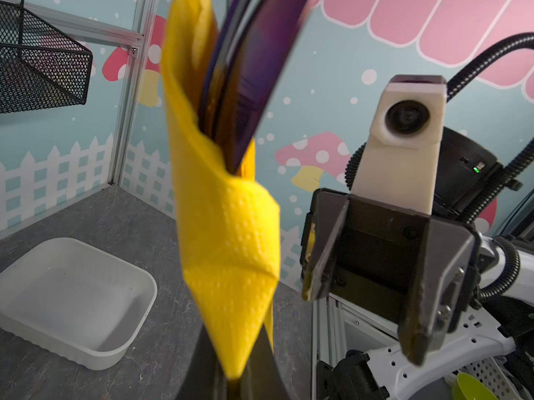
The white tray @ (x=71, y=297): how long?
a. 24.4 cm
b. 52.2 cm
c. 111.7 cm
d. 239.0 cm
a.
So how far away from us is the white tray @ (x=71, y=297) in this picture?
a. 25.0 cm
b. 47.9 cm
b.
